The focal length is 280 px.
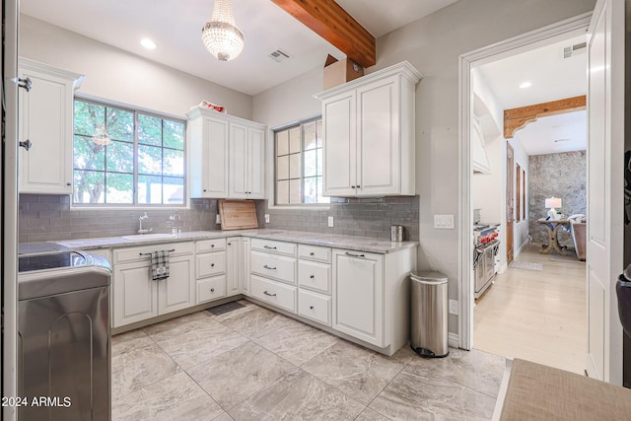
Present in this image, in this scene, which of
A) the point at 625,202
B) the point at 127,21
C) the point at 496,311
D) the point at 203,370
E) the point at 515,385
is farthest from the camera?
the point at 496,311

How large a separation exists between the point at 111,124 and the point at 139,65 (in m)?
0.78

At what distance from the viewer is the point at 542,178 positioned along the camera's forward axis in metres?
9.10

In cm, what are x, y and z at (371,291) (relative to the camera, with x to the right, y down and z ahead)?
(47, 68, 236)

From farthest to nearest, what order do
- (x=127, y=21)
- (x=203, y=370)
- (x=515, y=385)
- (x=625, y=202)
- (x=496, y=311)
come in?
(x=496, y=311) → (x=127, y=21) → (x=203, y=370) → (x=625, y=202) → (x=515, y=385)

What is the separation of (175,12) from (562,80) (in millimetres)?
4823

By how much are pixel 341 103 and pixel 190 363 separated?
2734 mm

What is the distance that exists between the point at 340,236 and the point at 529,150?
28.0 ft

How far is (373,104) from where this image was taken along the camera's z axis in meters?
2.65

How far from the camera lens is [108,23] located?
9.02ft

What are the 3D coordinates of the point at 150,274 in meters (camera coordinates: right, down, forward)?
(-1.70, 0.66, 2.88)

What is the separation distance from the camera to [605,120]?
1435mm

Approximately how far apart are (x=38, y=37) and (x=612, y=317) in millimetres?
4758

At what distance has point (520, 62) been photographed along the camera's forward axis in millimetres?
3357

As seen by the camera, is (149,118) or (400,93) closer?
(400,93)

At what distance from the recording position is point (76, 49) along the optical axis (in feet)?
9.49

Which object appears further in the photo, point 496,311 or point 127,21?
point 496,311

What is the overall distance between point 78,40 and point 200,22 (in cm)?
134

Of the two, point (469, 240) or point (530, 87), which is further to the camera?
point (530, 87)

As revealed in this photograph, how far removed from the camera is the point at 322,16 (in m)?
2.38

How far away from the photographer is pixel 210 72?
3766mm

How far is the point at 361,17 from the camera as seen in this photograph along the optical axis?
2682mm

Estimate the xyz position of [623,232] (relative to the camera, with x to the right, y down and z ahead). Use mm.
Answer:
(1407, 99, 1277)
